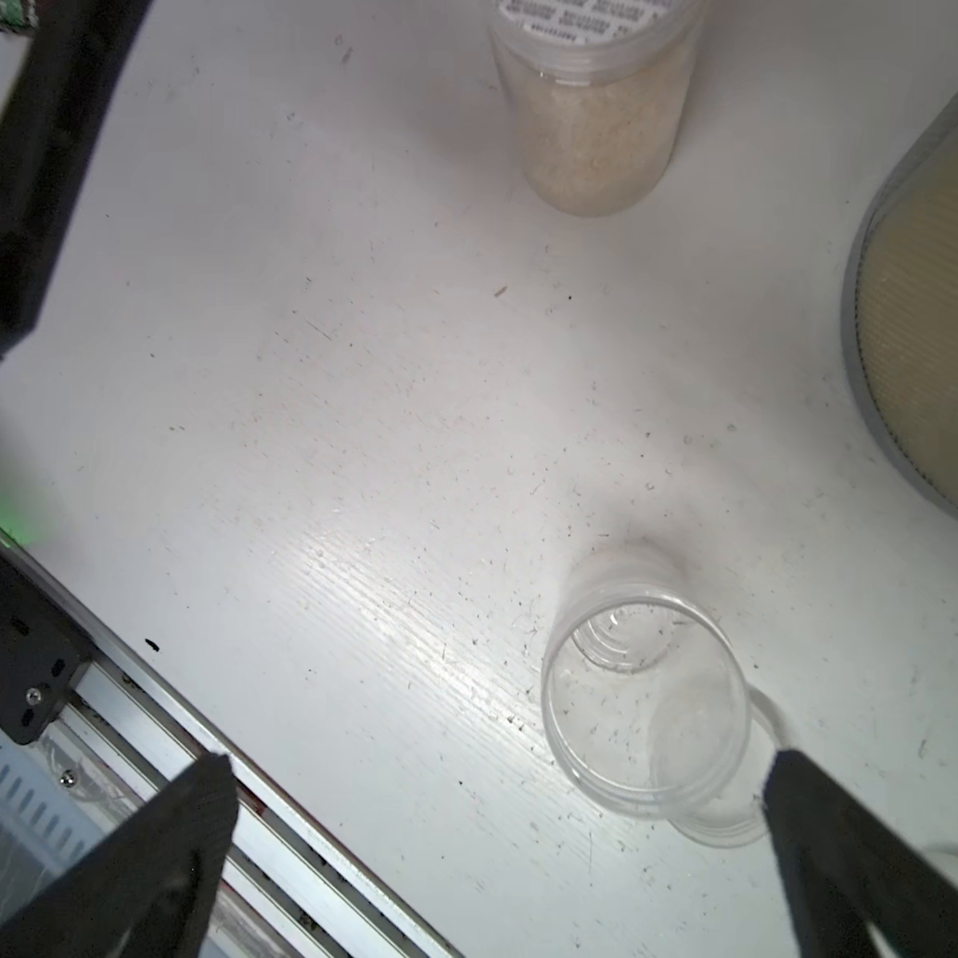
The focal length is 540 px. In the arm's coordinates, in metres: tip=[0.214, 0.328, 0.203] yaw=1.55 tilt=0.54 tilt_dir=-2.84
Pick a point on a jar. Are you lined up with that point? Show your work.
Jar: at (597, 61)
Where the gripper would land: (571, 595)
Gap right in the image ≈ 0.014 m
Gap up in the image ≈ 0.179 m
Image right, in the arm's axes = (cos(yaw), sin(yaw)) = (cos(1.55), sin(1.55)) = (0.021, 1.000)
Image up, in the arm's axes = (-sin(yaw), cos(yaw)) = (-1.000, 0.021)
Move = gap right × image right + gap up × image up = 0.014 × (0.021, 1.000) + 0.179 × (-1.000, 0.021) = (-0.179, 0.018) m
Target = tip + move = (0.214, 0.328) + (-0.179, 0.018) = (0.035, 0.346) m
Distance to move = √((-0.179)² + 0.018²) = 0.180 m
Lined up (within 0.02 m)? 0.180 ≥ 0.02, so no
